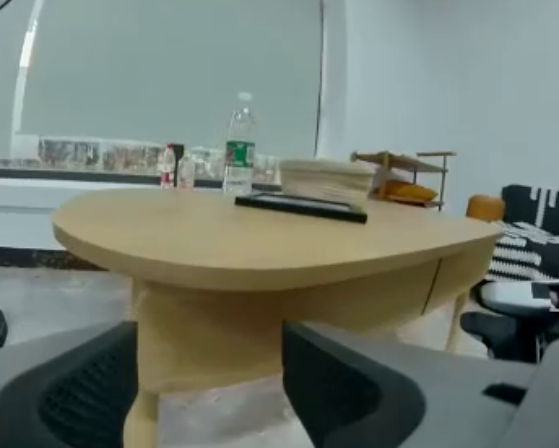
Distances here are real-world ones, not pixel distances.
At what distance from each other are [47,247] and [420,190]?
2224 millimetres

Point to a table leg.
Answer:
(138, 427)

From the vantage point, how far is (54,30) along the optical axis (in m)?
0.73

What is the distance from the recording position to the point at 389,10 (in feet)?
5.38

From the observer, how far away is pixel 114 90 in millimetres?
1006

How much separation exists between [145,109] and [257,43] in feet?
2.80

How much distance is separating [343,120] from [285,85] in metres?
0.45

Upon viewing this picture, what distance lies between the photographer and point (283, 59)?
148.4 centimetres

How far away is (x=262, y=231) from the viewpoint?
252 mm

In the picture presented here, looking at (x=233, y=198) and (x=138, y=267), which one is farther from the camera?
(x=233, y=198)

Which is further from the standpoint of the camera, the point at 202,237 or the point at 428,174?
the point at 428,174

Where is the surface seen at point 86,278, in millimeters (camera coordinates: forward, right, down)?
(899, -856, 273)

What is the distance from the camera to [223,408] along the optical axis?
50.1 cm

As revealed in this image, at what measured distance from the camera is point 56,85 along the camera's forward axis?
0.83 meters

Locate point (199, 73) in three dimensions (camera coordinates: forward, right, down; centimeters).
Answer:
(122.4, -43.3, -87.7)

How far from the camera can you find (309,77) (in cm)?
161.9

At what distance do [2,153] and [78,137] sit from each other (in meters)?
0.46
